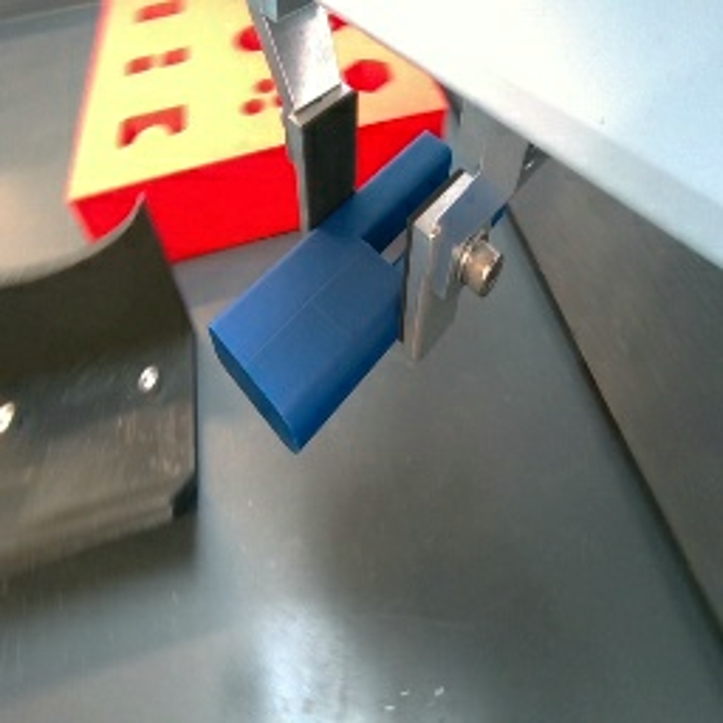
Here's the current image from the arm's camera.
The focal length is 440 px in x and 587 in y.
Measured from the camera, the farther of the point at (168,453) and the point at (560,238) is the point at (560,238).
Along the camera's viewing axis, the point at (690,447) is 187 millimetres out.
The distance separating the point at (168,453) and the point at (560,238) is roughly 233 millimetres.
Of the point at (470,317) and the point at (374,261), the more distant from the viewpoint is the point at (470,317).
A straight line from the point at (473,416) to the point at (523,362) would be 40 millimetres long.
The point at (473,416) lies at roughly 228 millimetres from the camera.
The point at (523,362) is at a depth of 241 millimetres.
